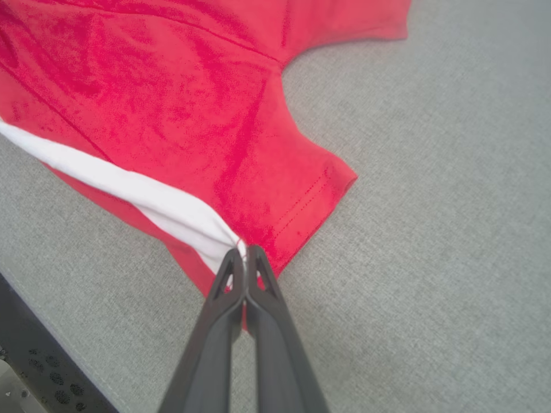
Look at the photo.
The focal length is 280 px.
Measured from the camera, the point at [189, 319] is 15.7 cm away.
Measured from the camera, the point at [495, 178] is 18.8 cm away.
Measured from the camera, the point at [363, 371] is 15.5 cm away.
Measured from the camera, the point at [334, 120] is 18.7 cm away.
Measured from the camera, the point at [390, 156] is 18.4 cm away.
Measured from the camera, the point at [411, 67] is 20.7 cm away.
